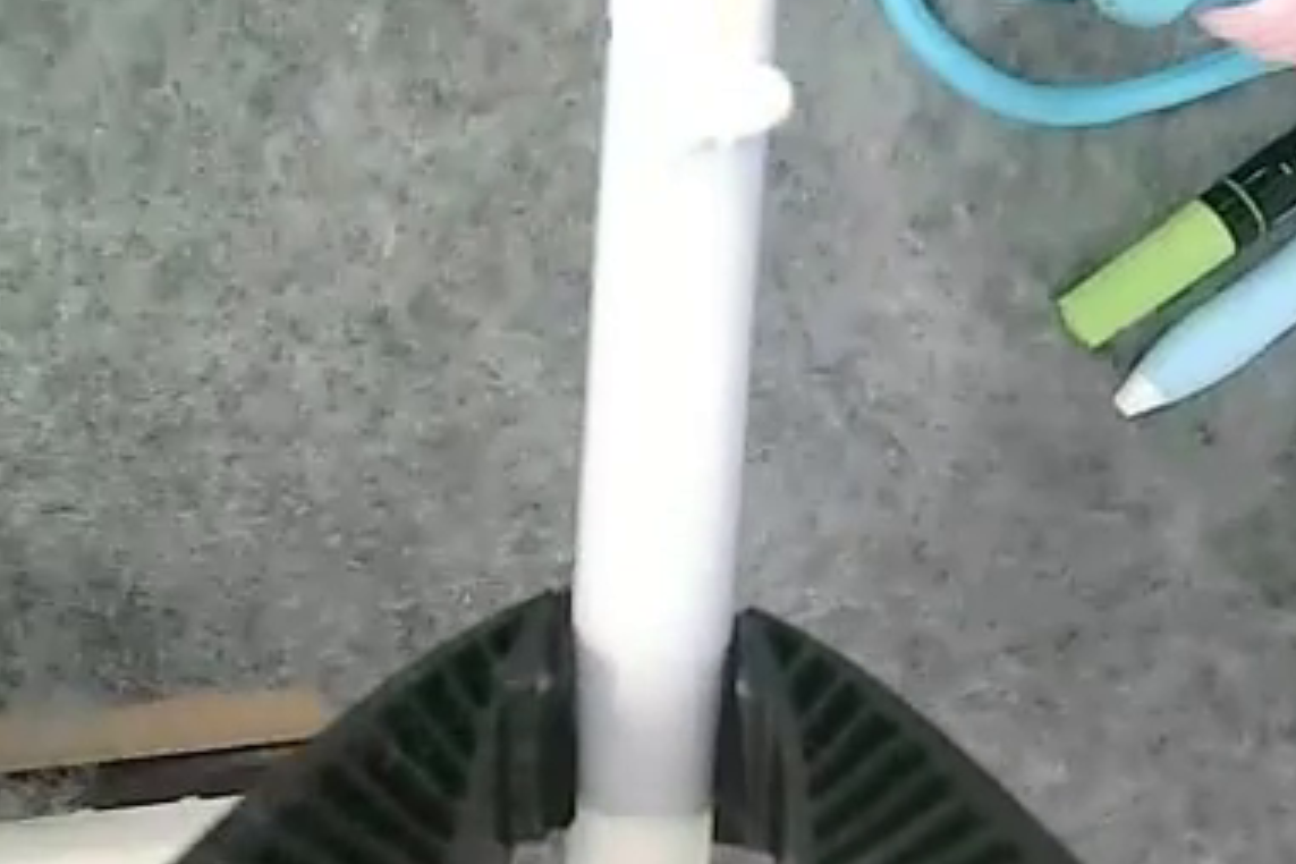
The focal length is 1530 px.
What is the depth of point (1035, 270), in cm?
22.8
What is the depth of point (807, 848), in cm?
10.3
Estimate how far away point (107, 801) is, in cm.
23.3
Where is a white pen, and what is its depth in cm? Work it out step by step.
Pixel: (685, 107)
Edge pixels: (593, 285), (752, 295)
Size in the image = sqrt((752 - 593)**2 + (295 - 285)**2) = 159 px
Actual size ~ 1.2 cm
Depth = focal length * actual size / size in the image = 1530 * 1.2 / 159 = 11.5 cm
